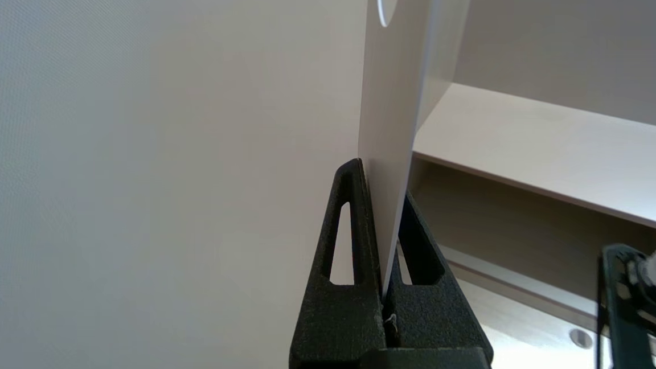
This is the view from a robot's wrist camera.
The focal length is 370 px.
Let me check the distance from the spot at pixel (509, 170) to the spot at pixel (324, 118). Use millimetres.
I get 520 mm.
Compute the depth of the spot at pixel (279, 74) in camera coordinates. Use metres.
It's roughly 0.400 m from the lens.
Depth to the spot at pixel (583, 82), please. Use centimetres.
Roughly 97.5 cm.
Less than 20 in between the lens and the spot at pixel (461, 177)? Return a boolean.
false
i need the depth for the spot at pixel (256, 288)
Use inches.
Its depth is about 19.4 in.
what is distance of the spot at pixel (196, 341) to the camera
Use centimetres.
Somewhere near 40.5 cm.
